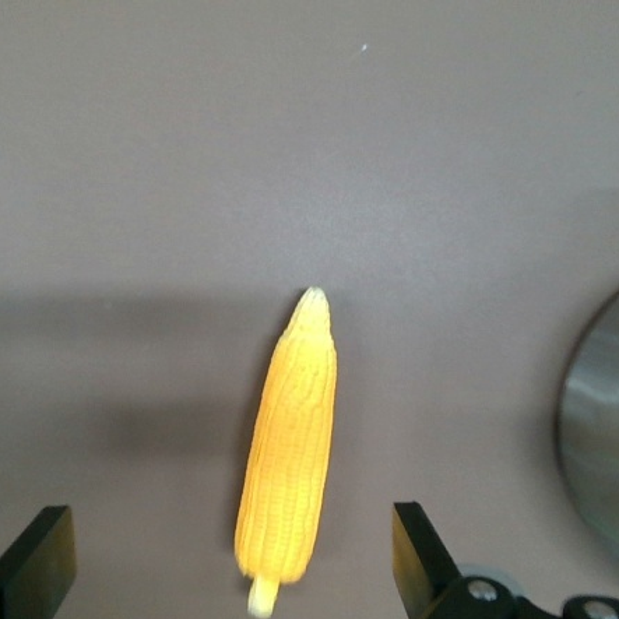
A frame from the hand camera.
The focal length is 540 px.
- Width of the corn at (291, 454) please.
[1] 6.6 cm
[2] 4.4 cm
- [2]
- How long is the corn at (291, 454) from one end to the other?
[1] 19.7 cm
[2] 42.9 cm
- [1]
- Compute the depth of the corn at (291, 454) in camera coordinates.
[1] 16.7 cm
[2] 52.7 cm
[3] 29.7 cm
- [3]
